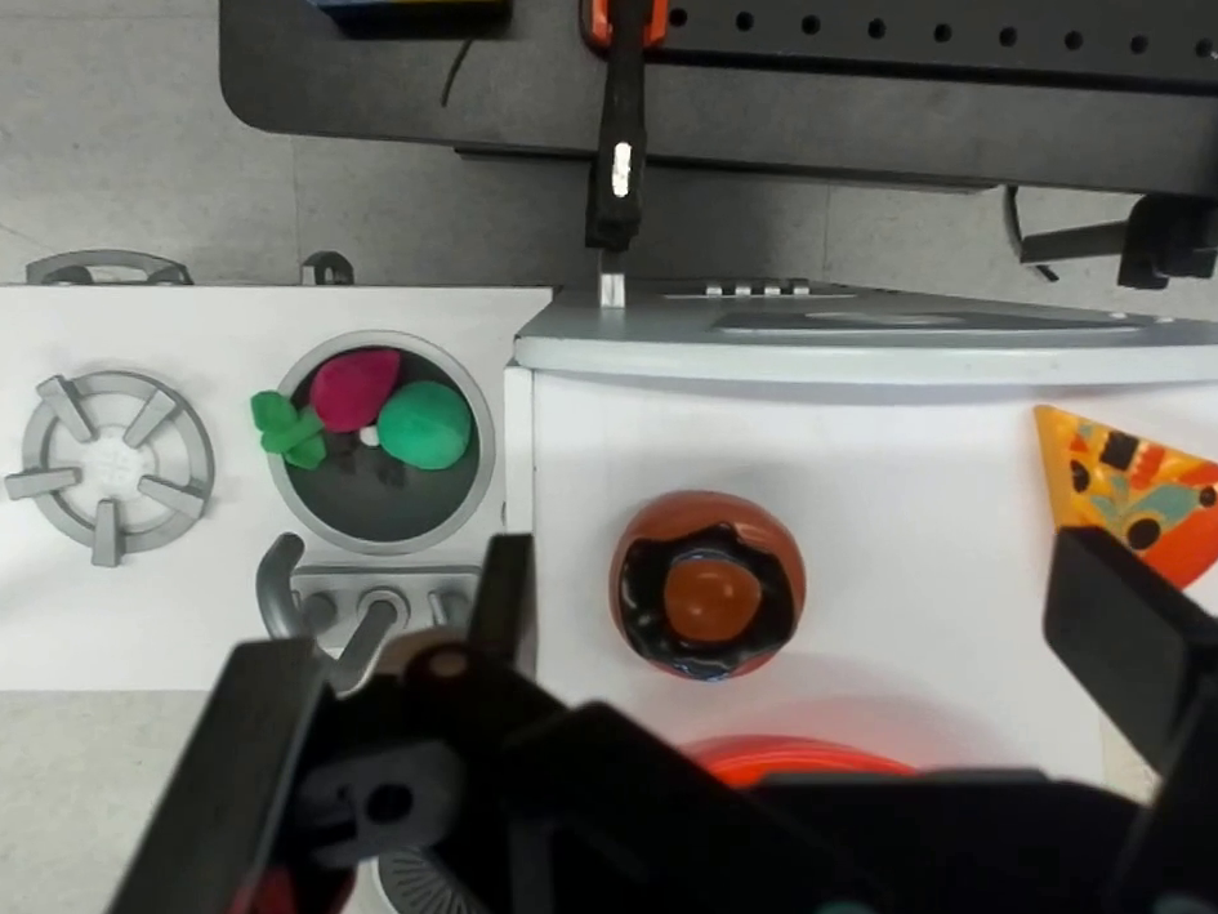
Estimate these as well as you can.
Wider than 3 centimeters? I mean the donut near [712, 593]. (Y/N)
Y
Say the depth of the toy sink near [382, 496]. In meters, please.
0.720
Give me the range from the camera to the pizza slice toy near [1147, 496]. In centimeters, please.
28.6
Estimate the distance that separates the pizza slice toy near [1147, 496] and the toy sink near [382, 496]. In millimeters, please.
553
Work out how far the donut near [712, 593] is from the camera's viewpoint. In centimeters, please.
28.2
